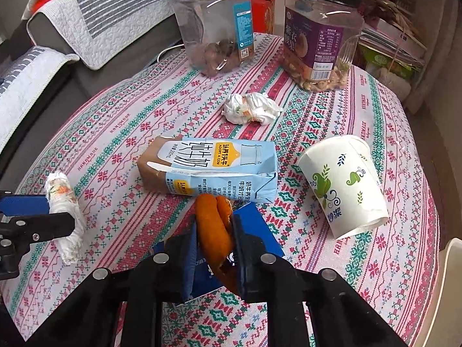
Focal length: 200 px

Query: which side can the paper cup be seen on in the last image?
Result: right
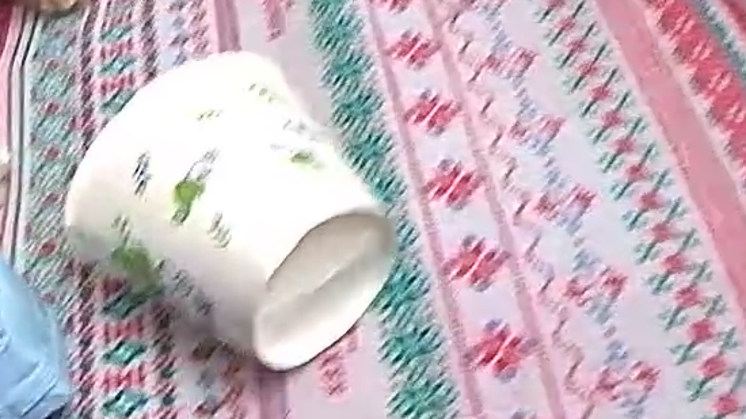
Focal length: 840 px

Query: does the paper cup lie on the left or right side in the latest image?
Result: left
